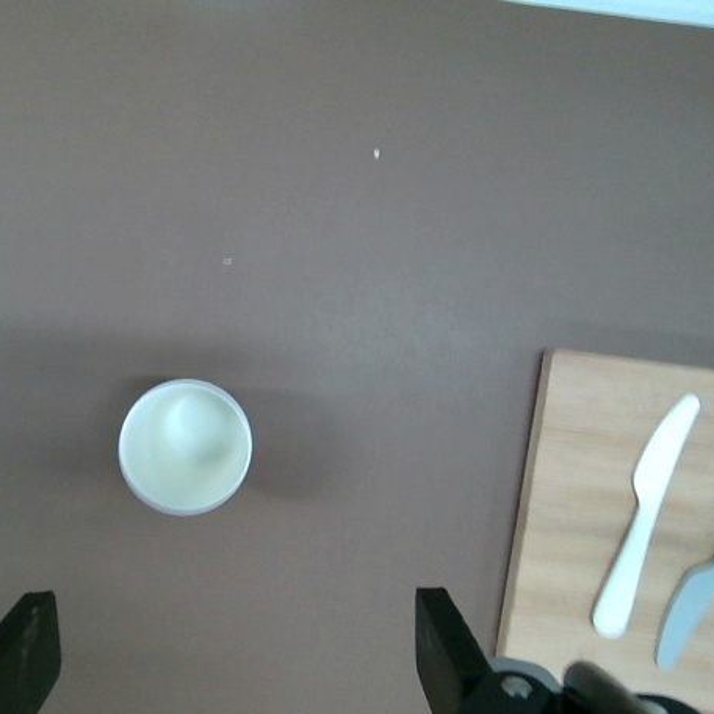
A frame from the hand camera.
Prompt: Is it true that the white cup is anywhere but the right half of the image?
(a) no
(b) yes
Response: b

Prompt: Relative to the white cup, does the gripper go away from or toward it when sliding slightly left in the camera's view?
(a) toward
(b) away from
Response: a

